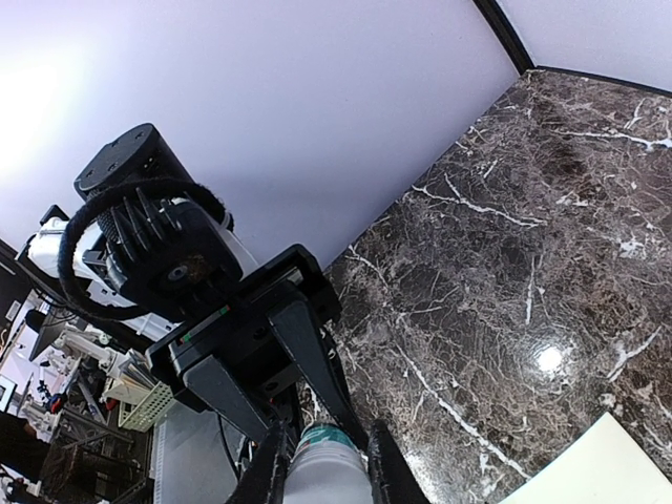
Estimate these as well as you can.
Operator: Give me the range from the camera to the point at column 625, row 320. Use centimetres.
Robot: 25.3cm.
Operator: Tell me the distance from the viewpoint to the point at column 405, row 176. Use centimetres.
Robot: 67.5cm.
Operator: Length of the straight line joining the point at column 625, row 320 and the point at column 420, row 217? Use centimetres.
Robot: 36.0cm.
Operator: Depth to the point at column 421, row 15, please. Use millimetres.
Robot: 537mm.
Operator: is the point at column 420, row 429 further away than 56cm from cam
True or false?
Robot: False.
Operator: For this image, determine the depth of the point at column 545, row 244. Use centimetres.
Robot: 36.9cm.
